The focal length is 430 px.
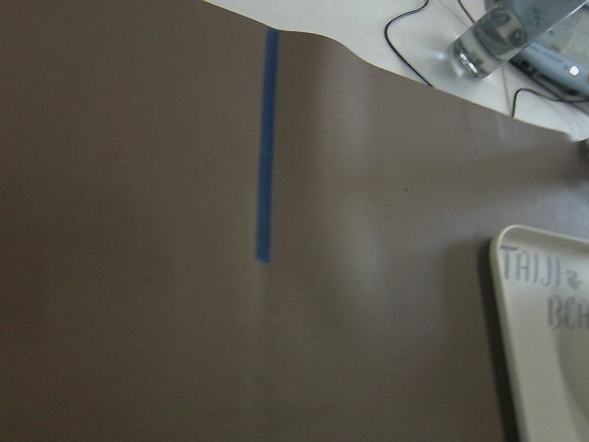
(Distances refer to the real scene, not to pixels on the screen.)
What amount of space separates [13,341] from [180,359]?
0.274ft

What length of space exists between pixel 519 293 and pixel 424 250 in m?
0.102

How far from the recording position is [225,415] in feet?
0.792

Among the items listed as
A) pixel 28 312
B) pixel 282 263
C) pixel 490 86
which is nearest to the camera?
pixel 28 312

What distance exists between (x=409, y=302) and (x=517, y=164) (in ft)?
0.671

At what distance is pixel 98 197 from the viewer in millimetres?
248

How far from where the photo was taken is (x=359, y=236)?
31.4cm

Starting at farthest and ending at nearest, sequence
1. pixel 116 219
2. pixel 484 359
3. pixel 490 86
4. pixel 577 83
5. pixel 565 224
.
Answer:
pixel 577 83
pixel 490 86
pixel 565 224
pixel 484 359
pixel 116 219

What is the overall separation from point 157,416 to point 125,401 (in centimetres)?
1.9

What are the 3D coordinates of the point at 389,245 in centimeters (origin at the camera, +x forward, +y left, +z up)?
(32.2, -7.1, -1.6)

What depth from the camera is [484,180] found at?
0.389 m

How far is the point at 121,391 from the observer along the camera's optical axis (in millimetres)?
225

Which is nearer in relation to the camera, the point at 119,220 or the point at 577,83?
the point at 119,220

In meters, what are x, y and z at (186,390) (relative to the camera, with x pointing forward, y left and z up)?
(0.237, 0.060, -0.093)

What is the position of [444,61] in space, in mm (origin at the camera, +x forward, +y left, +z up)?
(525, -184, 199)

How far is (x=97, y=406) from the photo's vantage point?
219 millimetres

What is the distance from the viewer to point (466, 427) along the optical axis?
0.985ft

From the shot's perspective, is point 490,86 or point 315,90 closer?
point 315,90

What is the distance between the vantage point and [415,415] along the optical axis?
11.32 inches

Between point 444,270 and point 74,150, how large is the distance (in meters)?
0.273

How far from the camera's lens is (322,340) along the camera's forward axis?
27.8cm

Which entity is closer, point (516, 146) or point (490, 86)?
point (516, 146)

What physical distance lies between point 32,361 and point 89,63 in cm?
18.0
